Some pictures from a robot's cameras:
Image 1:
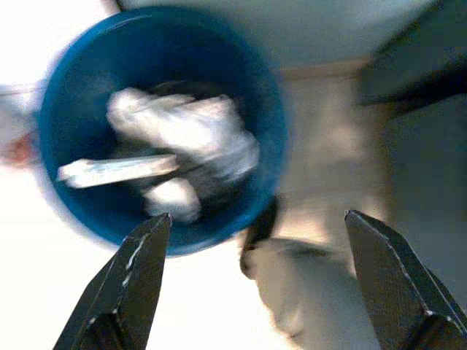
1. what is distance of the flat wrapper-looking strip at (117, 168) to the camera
about 16 inches
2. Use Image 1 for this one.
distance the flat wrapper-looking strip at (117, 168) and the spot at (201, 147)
about 5 inches
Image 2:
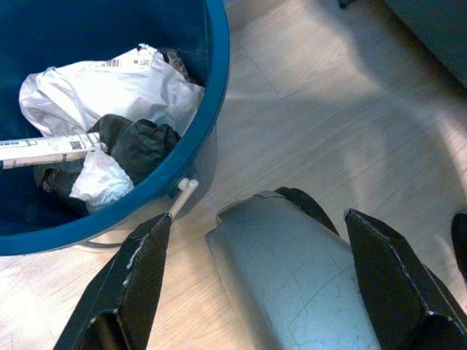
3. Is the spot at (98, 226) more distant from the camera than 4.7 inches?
yes
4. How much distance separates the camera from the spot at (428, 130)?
about 21 inches
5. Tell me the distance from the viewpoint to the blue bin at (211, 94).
about 9 inches
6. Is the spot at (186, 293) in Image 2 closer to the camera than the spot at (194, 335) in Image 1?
yes
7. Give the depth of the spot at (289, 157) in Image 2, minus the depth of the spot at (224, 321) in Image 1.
-4 inches
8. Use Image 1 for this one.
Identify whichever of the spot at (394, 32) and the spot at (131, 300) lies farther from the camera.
the spot at (394, 32)
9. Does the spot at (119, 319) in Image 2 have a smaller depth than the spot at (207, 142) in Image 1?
yes
